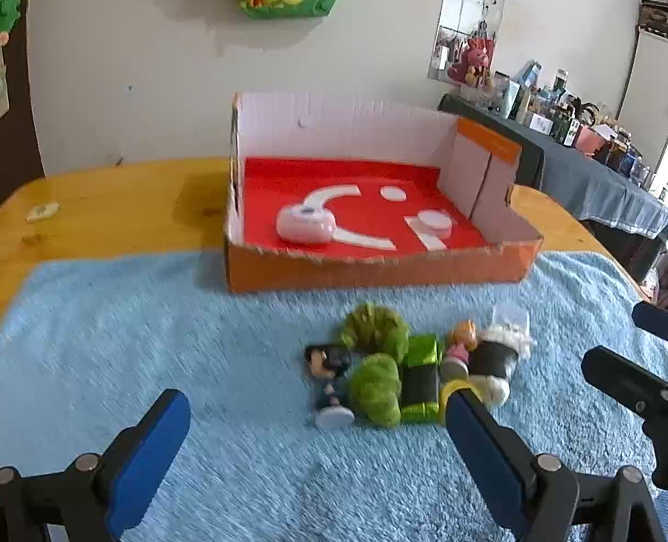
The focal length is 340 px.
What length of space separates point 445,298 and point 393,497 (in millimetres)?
170

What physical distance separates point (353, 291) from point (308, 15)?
1.18 meters

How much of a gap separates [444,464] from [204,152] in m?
1.44

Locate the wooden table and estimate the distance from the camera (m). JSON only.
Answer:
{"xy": [107, 203], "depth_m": 0.340}

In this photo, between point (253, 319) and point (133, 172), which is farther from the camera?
point (133, 172)

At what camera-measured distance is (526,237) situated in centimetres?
30.2

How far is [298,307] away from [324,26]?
1.28 meters

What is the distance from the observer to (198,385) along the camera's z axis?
18.1 cm

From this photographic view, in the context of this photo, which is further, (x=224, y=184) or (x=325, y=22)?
(x=325, y=22)

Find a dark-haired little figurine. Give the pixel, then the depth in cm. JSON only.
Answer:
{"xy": [330, 366], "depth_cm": 19.0}

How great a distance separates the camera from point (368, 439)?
17.1 cm

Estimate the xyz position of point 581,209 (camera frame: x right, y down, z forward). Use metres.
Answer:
(0.876, -0.235, 0.948)

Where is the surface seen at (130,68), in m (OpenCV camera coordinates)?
(-0.791, -0.836, 0.996)

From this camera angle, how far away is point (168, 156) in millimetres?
1277

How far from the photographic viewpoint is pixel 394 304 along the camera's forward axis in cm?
25.9

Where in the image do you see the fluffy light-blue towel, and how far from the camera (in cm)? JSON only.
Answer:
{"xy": [217, 467], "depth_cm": 14.5}

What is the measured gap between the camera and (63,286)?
0.22m

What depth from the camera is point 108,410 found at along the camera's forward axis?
0.506 feet

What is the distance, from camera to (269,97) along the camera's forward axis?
13.53 inches

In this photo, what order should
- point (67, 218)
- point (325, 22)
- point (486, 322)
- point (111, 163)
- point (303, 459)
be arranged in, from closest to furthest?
1. point (303, 459)
2. point (486, 322)
3. point (67, 218)
4. point (325, 22)
5. point (111, 163)
